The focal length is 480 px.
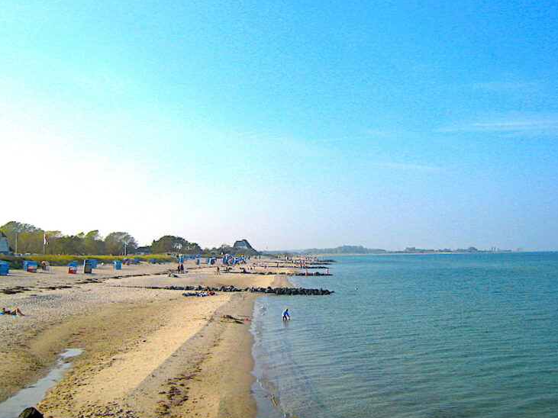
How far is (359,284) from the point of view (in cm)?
5937

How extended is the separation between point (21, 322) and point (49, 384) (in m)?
9.71

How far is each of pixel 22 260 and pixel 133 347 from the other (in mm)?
58109

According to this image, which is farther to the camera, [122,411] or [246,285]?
[246,285]

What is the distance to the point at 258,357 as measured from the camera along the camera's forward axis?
55.3ft

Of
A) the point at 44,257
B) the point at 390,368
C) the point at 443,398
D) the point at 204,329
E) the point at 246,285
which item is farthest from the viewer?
the point at 44,257

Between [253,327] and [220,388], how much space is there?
464 inches

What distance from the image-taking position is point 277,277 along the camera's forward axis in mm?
77346

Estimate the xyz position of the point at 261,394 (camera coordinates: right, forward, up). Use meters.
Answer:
(-0.46, 12.31, -4.81)

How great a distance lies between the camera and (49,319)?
21413 mm

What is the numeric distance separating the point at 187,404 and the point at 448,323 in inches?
734

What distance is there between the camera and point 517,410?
11.8m

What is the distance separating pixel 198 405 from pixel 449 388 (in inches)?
275

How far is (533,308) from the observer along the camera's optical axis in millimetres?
33906

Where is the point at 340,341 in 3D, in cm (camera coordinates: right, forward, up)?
(249, 1978, -547)

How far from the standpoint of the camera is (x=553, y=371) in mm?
16061

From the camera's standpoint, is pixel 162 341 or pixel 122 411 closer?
pixel 122 411

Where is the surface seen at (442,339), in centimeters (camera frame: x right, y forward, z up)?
(705, 2102, -565)

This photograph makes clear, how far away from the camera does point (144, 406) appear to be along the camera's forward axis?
33.9ft

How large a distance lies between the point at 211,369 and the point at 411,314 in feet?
58.8

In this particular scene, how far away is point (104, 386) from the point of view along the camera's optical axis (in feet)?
38.0

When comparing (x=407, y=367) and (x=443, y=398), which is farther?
(x=407, y=367)

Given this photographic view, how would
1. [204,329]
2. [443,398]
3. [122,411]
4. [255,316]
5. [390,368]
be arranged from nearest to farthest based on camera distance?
[122,411] → [443,398] → [390,368] → [204,329] → [255,316]
